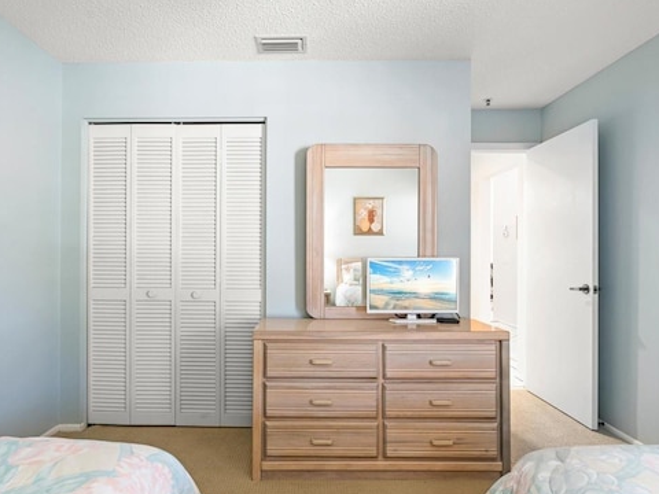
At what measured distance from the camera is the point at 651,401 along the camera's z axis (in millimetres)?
2723

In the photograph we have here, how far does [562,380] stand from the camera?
11.0 ft

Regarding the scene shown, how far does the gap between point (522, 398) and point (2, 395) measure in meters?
3.68

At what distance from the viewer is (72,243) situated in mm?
2854

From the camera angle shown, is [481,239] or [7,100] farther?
[481,239]

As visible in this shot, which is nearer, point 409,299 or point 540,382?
point 409,299

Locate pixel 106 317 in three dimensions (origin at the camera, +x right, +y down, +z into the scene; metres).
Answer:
(-1.54, 0.49, 2.90)

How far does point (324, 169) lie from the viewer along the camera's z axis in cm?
281

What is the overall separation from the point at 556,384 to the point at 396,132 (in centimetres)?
229

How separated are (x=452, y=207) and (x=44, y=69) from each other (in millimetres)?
2764

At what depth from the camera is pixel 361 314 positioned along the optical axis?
9.13 feet

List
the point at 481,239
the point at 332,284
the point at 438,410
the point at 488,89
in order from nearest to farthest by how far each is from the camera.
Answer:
the point at 438,410, the point at 332,284, the point at 488,89, the point at 481,239

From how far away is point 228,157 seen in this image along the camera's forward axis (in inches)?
116

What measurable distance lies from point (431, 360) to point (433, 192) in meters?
1.08

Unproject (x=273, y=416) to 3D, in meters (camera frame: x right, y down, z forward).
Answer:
(-0.29, 0.89, 2.25)

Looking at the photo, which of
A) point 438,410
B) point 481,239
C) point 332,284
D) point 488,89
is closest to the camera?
point 438,410

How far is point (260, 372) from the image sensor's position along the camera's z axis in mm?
2246

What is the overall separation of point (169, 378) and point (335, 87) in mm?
2263

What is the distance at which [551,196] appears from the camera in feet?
11.5

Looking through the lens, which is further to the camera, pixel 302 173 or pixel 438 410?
pixel 302 173

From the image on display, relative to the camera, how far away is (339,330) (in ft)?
7.59

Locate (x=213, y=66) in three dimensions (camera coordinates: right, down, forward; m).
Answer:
(-0.78, -1.21, 2.90)

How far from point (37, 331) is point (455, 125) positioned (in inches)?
117
